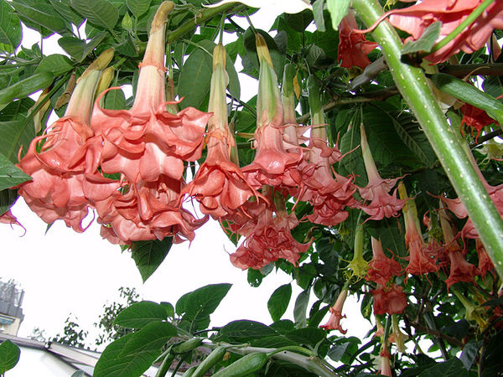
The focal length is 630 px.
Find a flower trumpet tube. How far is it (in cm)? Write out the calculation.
Location: (59, 152)
Opposite edges: (46, 222), (105, 51)
Size in the image = sqrt((105 - 46)**2 + (222 - 51)**2) = 181 px
True size ~ 24.8 cm
Depth = focal length * true size / size in the image = 630 * 24.8 / 181 = 86.3 cm
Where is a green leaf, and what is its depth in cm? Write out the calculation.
Location: (195, 79)
Opposite edges: (188, 106), (201, 49)
Size in the image = sqrt((201 - 188)**2 + (106 - 49)**2) = 58 px
True size ~ 10.2 cm
Depth = focal length * true size / size in the image = 630 * 10.2 / 58 = 110.8 cm
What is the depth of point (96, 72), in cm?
93.0
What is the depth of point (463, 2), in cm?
70.4
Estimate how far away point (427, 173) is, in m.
1.550
